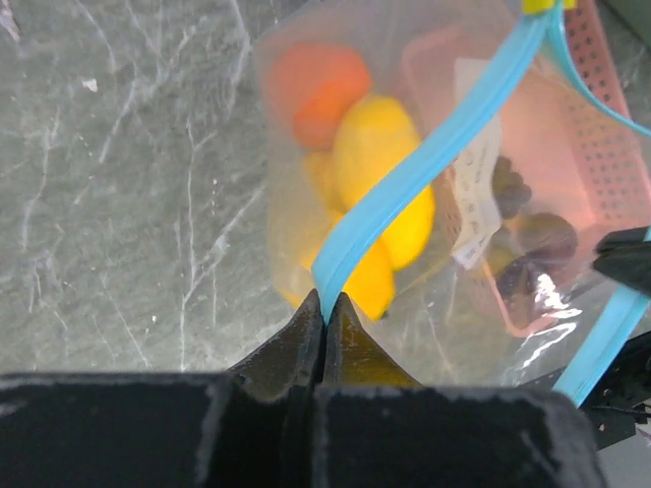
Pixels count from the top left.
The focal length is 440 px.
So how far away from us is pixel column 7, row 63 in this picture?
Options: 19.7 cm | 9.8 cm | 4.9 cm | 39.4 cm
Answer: 39.4 cm
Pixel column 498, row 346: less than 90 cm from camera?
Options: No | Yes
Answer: Yes
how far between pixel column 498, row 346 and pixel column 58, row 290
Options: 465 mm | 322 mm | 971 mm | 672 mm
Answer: 465 mm
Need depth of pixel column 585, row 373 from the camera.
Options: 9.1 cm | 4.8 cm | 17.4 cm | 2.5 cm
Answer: 17.4 cm
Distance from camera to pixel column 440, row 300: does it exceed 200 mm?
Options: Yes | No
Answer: Yes
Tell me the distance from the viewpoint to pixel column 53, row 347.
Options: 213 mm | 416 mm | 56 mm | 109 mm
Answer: 416 mm
